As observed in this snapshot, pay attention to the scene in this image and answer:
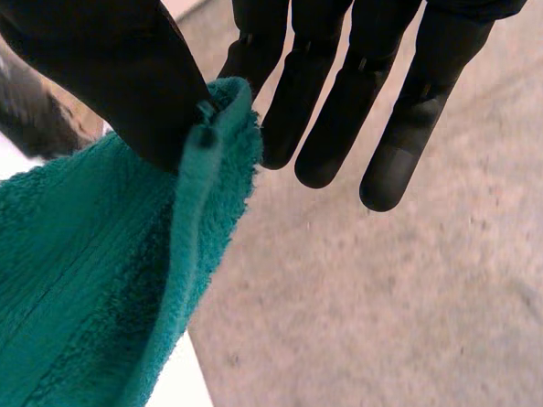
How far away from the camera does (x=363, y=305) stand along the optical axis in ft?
2.07

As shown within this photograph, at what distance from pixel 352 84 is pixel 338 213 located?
55.3 cm

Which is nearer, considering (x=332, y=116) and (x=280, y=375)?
(x=332, y=116)

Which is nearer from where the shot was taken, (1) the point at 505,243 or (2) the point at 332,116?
(2) the point at 332,116

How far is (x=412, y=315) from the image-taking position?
60.3 centimetres

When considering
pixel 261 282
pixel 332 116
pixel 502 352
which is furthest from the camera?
pixel 261 282

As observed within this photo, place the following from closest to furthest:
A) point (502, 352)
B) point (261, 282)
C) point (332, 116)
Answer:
point (332, 116) < point (502, 352) < point (261, 282)

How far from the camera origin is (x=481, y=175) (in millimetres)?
606

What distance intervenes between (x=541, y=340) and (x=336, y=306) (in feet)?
1.00

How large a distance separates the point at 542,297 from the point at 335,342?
32.8 centimetres

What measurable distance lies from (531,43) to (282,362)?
2.329ft

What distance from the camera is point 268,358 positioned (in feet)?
2.19

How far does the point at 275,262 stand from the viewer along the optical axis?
2.289 ft

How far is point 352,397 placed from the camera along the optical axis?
2.003 feet

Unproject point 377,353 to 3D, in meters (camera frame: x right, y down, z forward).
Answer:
(0.180, 0.253, 0.610)

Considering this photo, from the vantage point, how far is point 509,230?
57.8 centimetres

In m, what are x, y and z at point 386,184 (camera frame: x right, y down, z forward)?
(0.037, -0.006, 0.117)

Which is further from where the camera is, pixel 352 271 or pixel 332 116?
pixel 352 271

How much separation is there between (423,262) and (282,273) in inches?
9.93

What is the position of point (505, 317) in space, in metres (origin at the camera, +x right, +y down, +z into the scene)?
(0.363, 0.177, 0.558)

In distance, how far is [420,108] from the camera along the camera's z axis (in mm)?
120

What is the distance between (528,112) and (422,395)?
49.7cm

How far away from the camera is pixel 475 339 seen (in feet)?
1.86
